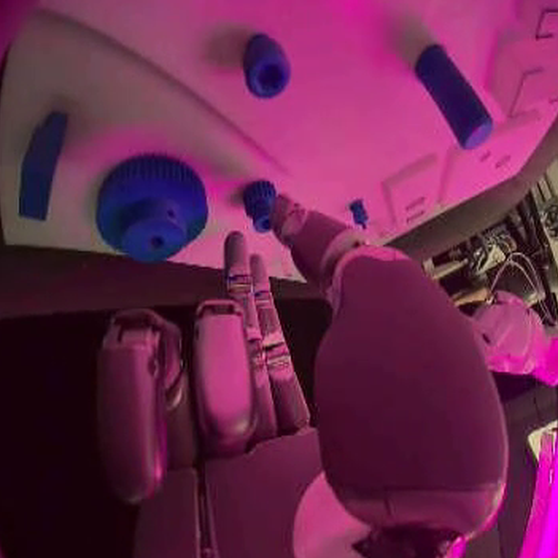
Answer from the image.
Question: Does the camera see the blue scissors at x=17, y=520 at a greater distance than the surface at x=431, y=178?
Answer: I can't see the blue scissors here.

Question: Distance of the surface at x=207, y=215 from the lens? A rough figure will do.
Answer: Roughly 12 cm from the viewpoint.

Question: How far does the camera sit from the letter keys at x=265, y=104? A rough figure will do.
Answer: This photo doesn't show any letter keys.

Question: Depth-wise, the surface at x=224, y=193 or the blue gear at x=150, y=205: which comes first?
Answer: The blue gear at x=150, y=205 sits closer.

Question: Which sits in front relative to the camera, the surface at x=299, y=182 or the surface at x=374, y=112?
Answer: The surface at x=374, y=112 is nearer the lens.

